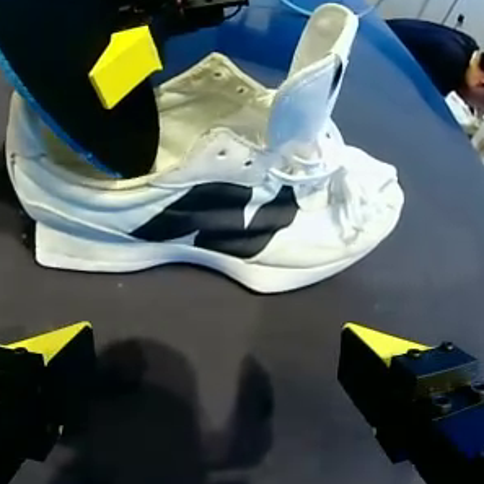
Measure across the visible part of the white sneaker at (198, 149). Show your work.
Actual size: about 13.5 cm
Edges: (177, 77), (236, 279)
Size in the image = sqrt((236 - 177)^2 + (279 - 77)^2) = 210 px
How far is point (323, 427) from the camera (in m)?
0.188
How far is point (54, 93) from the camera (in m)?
0.117
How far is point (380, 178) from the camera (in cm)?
23.6
